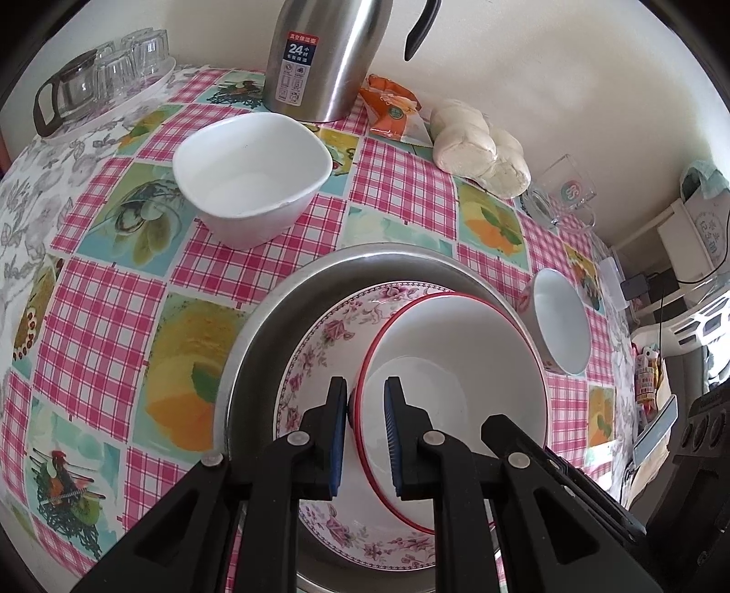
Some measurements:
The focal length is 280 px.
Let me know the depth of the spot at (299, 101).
approx. 26 cm
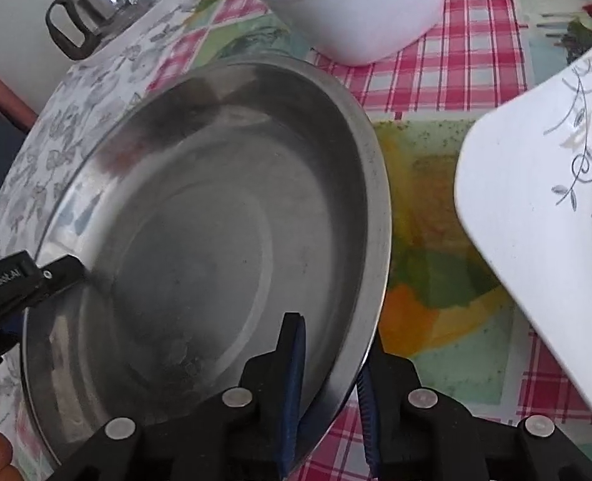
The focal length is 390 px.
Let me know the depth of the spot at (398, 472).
approx. 6 cm
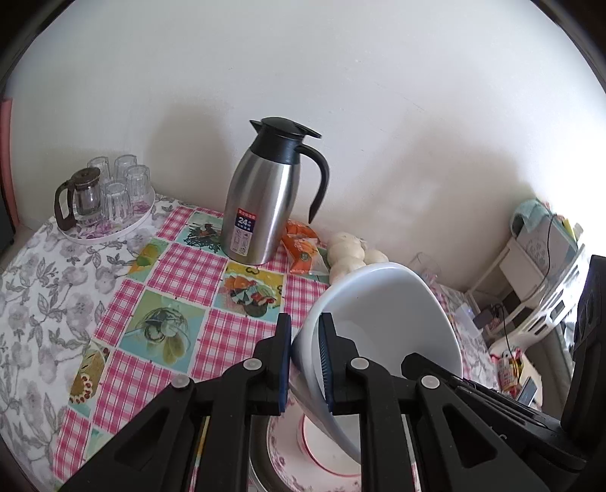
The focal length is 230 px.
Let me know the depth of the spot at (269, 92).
approx. 39 cm
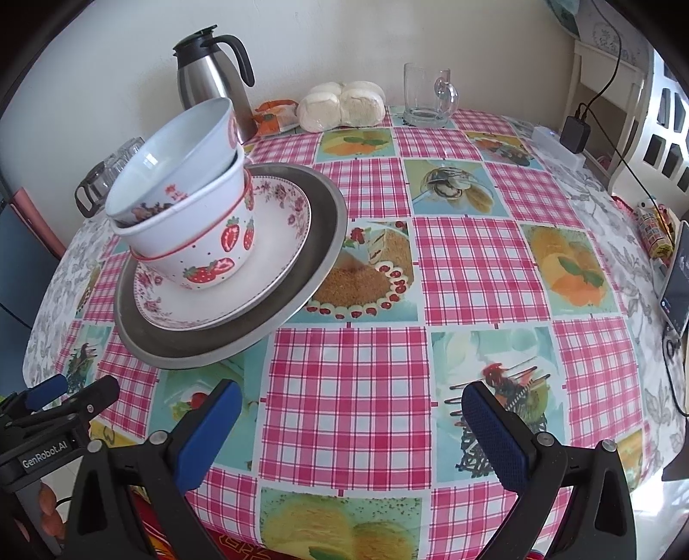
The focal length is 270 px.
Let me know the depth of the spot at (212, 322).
approx. 16 cm
